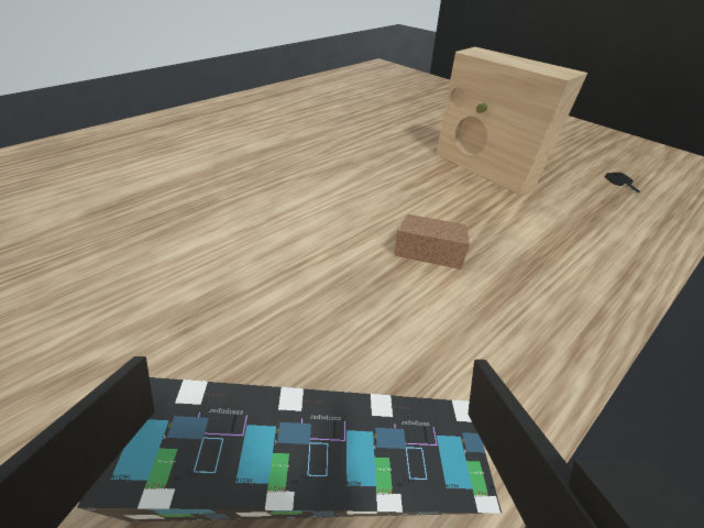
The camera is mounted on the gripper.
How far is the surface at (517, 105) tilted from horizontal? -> 90°
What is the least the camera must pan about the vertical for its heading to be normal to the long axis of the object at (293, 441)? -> 1°
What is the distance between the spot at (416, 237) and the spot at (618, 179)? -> 320 mm
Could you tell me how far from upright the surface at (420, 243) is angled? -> 0°
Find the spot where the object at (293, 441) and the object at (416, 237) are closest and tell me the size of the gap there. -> 129 mm
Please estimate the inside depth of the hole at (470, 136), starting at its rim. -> 9 mm
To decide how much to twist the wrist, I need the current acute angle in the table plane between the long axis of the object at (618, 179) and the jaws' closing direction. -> 83°
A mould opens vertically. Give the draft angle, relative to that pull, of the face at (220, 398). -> 77°
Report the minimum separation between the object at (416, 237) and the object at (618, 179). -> 226 mm
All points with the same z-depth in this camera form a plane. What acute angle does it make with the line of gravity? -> 45°
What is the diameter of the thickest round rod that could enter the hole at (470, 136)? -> 49 mm
